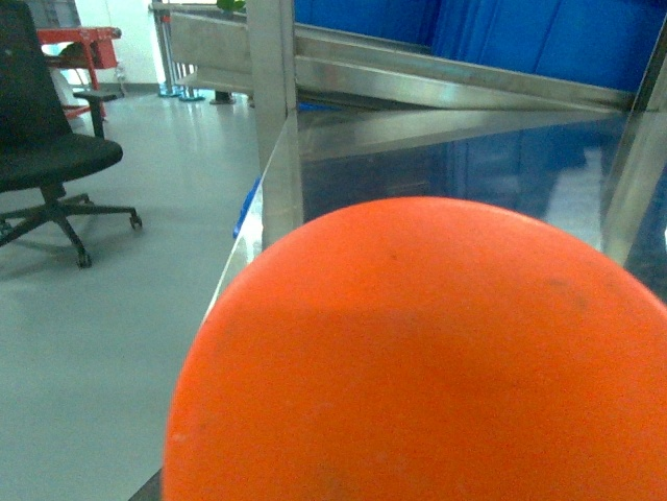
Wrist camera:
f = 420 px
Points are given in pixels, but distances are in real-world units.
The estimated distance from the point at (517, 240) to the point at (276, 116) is 64.6 centimeters.
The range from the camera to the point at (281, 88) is 64.0 centimeters.
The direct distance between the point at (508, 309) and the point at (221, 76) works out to 71.5 centimeters.
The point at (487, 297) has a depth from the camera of 6.2 centimeters.
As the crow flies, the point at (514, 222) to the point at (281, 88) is 63.3 centimeters.
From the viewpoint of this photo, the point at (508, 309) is 6.1 centimeters away.
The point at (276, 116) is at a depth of 66.2 centimeters.
